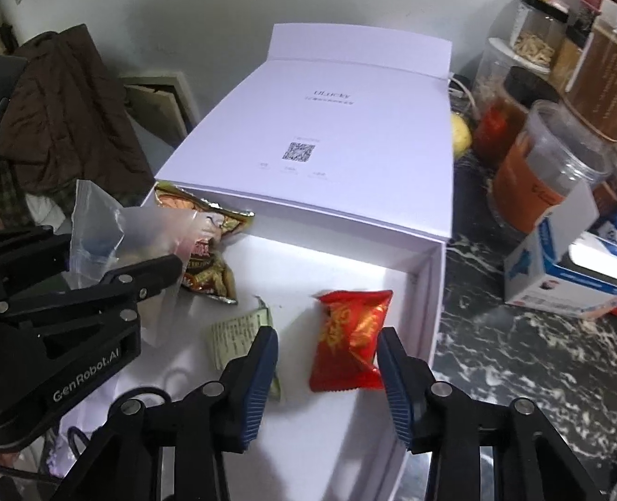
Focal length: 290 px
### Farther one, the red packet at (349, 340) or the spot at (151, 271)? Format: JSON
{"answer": "red packet at (349, 340)"}

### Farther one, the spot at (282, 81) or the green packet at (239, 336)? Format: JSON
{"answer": "spot at (282, 81)"}

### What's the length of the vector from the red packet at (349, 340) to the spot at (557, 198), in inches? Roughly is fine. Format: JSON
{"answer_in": 7}

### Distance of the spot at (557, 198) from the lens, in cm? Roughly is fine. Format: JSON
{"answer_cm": 15}

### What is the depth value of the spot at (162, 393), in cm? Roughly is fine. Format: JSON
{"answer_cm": 18}

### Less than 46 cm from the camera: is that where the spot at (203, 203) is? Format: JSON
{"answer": true}

